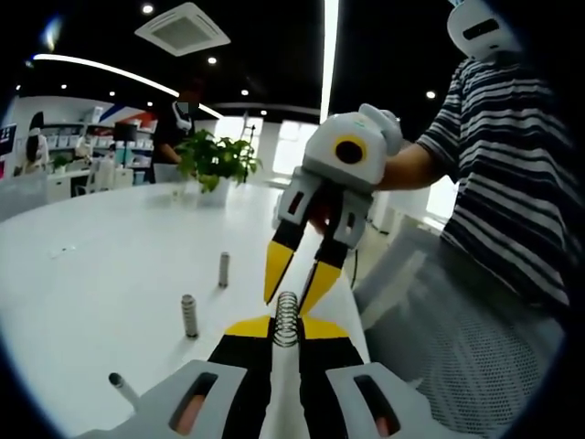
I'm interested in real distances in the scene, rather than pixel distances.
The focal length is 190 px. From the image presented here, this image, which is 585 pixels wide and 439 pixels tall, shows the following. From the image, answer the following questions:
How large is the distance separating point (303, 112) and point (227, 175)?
4291mm

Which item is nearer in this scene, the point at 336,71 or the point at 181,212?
the point at 181,212

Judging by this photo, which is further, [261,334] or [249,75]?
[249,75]

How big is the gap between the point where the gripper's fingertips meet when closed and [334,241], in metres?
0.07

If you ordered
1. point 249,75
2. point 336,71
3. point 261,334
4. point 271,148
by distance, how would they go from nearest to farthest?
point 261,334
point 336,71
point 249,75
point 271,148

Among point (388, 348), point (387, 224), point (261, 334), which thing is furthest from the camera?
point (387, 224)

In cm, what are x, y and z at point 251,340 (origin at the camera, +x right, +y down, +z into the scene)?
(-1.7, 5.2, 7.7)

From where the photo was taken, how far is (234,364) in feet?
0.20

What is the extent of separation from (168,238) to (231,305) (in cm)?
27.3

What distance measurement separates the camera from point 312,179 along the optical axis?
187mm

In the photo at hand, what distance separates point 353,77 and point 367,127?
3.54m

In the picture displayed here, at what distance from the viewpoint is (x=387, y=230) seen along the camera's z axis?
4.05 metres

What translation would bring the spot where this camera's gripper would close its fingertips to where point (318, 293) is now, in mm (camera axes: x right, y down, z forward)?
(20, -7, 28)

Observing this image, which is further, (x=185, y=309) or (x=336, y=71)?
(x=336, y=71)

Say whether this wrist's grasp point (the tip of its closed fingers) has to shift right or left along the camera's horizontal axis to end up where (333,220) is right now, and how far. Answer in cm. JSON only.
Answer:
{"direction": "right", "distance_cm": 3.8}

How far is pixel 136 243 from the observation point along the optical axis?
0.34m

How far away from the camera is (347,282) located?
374mm

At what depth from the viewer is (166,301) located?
0.707 ft

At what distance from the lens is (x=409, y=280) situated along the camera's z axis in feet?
0.84

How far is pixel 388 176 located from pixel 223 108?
5.50 meters

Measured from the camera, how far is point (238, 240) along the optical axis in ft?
1.60

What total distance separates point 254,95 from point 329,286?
195.39 inches

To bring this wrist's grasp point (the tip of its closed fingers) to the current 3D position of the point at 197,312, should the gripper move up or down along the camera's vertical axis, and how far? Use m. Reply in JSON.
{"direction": "down", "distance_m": 0.053}

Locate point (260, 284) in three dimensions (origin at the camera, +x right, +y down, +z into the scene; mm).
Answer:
(-47, 97, 315)

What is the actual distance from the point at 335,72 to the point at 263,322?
11.988 ft

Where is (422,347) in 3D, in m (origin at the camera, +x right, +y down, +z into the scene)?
(0.166, 0.149, 0.161)

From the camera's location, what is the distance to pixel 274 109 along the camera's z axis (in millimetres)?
4243
